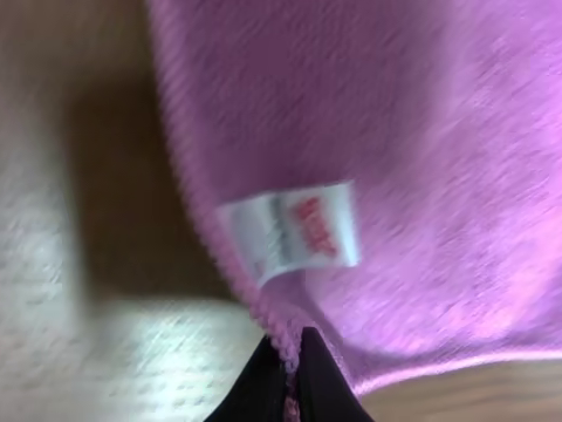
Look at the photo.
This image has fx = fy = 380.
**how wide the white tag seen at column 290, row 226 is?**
2.2 cm

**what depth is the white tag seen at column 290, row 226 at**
10.8 cm

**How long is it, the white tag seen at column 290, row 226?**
3.4 cm

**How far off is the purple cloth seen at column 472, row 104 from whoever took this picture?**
11.4 cm

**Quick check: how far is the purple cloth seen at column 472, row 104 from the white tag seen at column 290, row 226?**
6.6 cm

